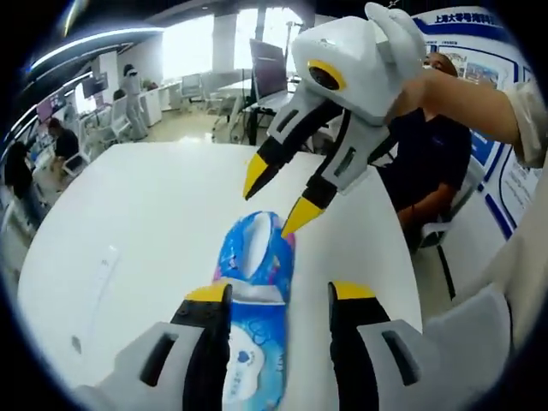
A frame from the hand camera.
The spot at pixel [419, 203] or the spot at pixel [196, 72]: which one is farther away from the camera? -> The spot at pixel [196, 72] lies farther out.
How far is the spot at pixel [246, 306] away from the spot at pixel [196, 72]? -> About 498.0 cm, straight-line.
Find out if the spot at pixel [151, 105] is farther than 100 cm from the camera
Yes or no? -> yes
